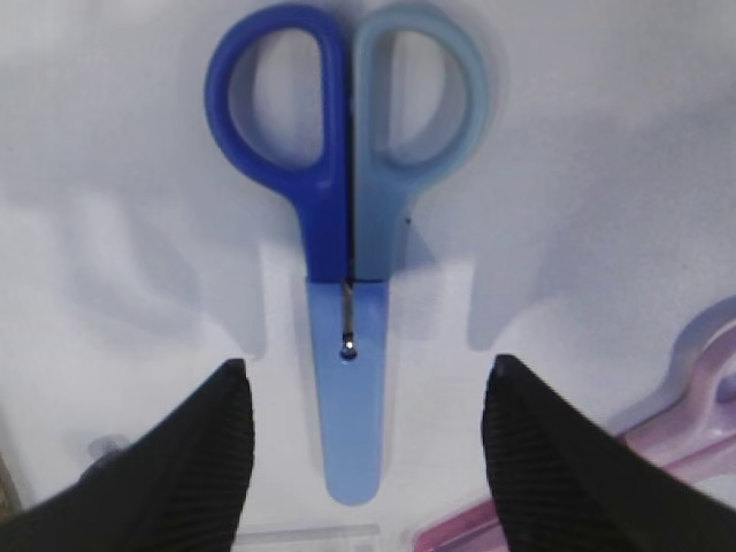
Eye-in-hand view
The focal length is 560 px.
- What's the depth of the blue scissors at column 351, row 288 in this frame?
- The camera is 4.8 inches from the blue scissors at column 351, row 288.
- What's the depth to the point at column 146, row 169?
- The point at column 146, row 169 sits about 4.6 inches away.
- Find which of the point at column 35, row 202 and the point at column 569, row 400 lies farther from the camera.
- Probably the point at column 569, row 400.
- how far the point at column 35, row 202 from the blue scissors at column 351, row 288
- Looks like 2.7 inches.
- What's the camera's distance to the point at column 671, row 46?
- About 4.2 inches from the camera.
